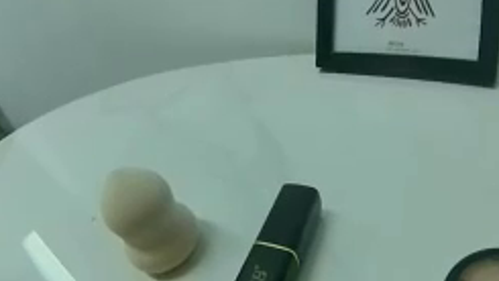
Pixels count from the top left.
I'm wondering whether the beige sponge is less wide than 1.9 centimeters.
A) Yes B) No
B
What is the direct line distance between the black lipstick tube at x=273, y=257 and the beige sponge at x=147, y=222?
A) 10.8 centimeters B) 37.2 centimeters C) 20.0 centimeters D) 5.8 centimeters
D
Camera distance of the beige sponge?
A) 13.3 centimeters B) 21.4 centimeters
A
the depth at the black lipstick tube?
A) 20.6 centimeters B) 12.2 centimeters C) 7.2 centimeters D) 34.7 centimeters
B
